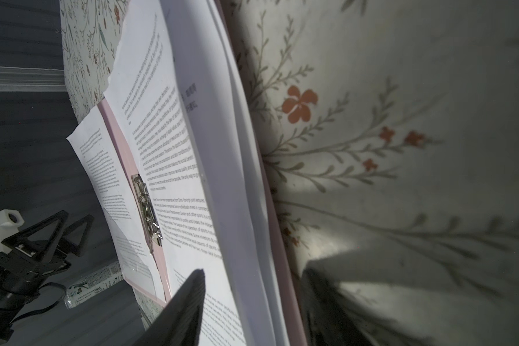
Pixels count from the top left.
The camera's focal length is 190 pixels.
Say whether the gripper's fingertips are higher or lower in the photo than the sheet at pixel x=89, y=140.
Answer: Lower
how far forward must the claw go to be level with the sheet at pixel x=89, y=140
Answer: 0.271 meters
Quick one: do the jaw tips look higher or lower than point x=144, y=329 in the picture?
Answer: Higher
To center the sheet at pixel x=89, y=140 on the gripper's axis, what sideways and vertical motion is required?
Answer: Left by 0.288 meters, down by 0.025 meters
